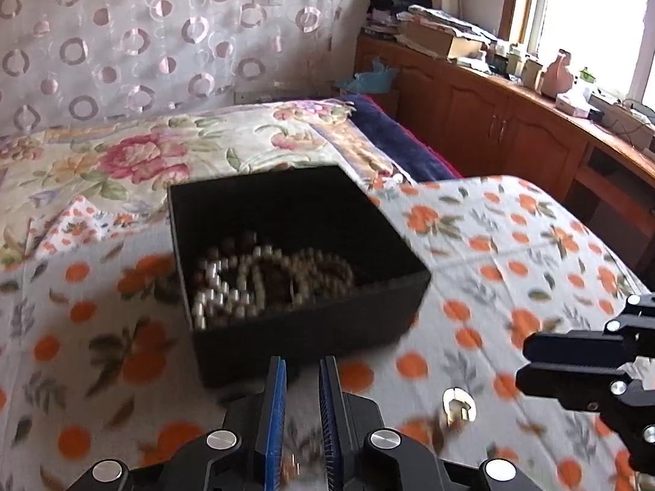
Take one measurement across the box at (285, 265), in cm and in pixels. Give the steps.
Actual span ≈ 13.8 cm
Edges: (184, 289), (403, 239)
Span in pixels = √((403 - 184)² + (289 - 239)²) = 225 px
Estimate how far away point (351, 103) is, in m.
1.331
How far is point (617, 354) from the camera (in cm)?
12.4
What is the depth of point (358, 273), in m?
0.252
